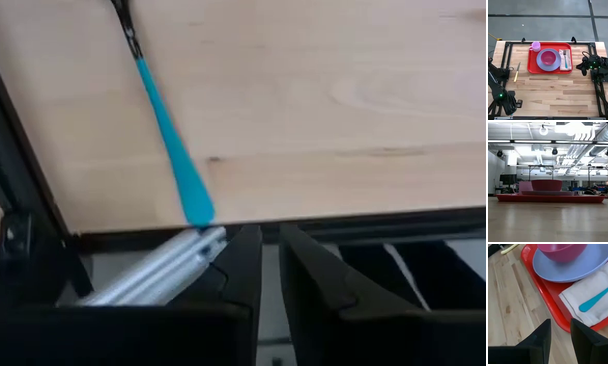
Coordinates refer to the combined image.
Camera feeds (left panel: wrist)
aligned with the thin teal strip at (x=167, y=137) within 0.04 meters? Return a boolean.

false

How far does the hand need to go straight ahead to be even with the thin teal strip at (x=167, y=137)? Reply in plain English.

Around 0.097 meters to go.

